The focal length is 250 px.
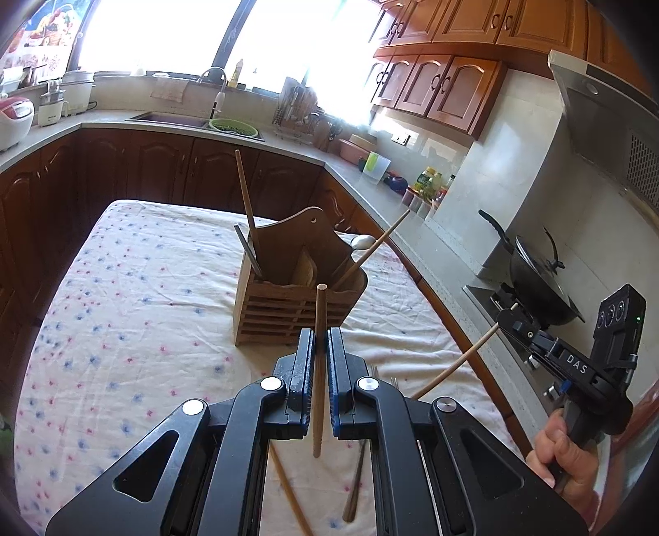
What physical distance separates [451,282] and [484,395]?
338 millimetres

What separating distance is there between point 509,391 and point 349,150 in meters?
1.663

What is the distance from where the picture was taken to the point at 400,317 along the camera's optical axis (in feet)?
1.700

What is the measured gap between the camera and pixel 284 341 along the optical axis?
0.344 m

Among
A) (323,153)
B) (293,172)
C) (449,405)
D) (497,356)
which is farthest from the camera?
(323,153)

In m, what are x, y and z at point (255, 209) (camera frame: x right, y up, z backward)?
(-0.353, 0.350, -1.396)

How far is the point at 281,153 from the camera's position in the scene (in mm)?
1230

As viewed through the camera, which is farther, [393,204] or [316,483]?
[393,204]

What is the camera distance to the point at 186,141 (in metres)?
1.025

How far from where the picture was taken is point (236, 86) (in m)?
1.320

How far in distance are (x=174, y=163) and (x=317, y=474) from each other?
1369 millimetres

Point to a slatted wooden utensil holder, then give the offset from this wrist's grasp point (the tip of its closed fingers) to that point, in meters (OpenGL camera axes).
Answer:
[288,307], offset (-0.033, -0.009, -0.171)

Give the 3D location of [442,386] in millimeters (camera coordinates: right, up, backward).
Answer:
(232, -213, -395)

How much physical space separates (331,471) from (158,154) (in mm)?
1401

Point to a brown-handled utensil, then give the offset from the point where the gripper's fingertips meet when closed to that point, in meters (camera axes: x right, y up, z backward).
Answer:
[354, 487], offset (0.044, -0.216, -0.083)

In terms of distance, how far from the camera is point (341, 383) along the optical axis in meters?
0.076

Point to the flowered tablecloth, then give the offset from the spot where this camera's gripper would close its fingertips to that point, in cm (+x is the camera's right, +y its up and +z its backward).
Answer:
[144, 309], offset (-24.2, -2.0, -16.6)

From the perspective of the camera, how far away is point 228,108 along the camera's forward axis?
1.375 meters

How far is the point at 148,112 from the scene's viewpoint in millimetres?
1121

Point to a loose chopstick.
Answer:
[288, 491]

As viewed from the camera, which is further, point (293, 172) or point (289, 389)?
point (293, 172)

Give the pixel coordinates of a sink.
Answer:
[173, 118]

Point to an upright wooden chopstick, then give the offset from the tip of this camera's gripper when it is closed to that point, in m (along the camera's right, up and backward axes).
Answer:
[320, 305], offset (0.002, 0.016, -0.002)
